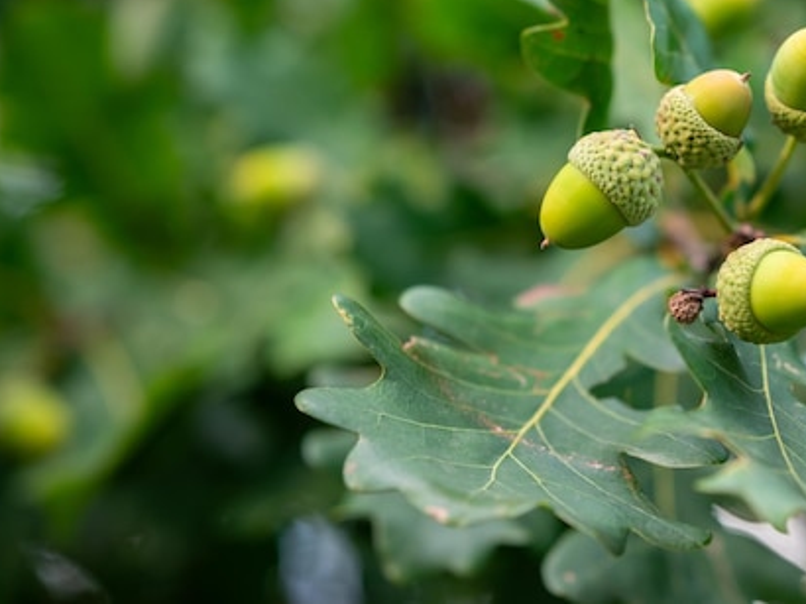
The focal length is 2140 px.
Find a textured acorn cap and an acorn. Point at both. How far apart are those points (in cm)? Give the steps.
Textured acorn cap: pixel (744, 294), depth ≈ 33.2 cm
Acorn: pixel (600, 189), depth ≈ 34.3 cm
Difference across the image ≈ 2.8 cm
Depth difference = 34.3 - 33.2 = 1.1 cm
Total distance = √(difference across the image² + depth difference²) = √(2.8² + 1.1²) = 3.0 cm
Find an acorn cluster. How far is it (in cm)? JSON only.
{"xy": [712, 140], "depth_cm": 34.7}
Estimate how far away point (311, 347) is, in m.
0.494
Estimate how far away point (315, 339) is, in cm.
49.7
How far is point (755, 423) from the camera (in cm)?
33.4
